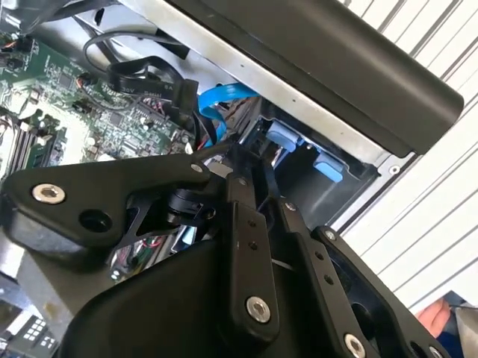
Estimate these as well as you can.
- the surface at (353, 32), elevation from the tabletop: 0.159 m.
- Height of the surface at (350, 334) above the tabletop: 0.256 m.
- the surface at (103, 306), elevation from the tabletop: 0.265 m.
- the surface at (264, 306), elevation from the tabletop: 0.255 m.
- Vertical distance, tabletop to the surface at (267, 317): 0.258 m.
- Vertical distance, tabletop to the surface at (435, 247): 0.000 m.
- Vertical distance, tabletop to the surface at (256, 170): 0.162 m.
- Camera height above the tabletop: 0.303 m.
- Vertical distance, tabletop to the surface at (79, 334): 0.271 m.
